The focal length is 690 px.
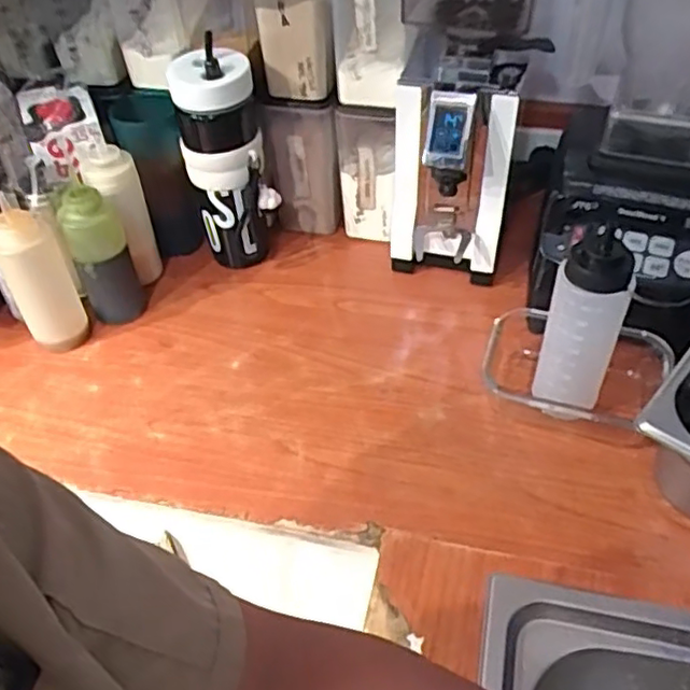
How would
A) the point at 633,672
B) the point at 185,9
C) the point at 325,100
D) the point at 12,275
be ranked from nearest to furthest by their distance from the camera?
the point at 633,672 < the point at 12,275 < the point at 325,100 < the point at 185,9

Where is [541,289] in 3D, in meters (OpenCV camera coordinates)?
(0.199, -0.057, 0.693)

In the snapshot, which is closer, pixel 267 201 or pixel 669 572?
pixel 669 572

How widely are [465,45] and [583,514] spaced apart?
46.3 centimetres

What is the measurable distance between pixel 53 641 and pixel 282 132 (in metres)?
0.69

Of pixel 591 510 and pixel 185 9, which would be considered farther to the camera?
pixel 185 9

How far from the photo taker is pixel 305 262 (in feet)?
2.81

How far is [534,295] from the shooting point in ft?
2.34

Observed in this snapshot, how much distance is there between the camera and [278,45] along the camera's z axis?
2.419ft

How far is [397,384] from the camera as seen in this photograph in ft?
2.33

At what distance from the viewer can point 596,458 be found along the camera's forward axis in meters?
0.63

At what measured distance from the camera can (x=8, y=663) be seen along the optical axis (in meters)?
0.22

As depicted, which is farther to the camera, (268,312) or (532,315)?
(268,312)

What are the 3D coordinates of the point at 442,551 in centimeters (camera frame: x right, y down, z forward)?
(8.2, 17.3, 57.5)

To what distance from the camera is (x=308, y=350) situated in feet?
2.43

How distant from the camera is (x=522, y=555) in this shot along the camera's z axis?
56.3cm

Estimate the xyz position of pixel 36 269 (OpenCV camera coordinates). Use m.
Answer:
(-0.309, -0.075, 0.687)

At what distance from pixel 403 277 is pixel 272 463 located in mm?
299

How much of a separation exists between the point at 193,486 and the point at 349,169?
40.7 centimetres

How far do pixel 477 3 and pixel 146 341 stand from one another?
19.80 inches

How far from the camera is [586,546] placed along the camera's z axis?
0.57m

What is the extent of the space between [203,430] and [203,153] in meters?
0.30

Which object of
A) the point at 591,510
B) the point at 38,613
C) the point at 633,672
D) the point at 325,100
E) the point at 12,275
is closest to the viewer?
the point at 38,613
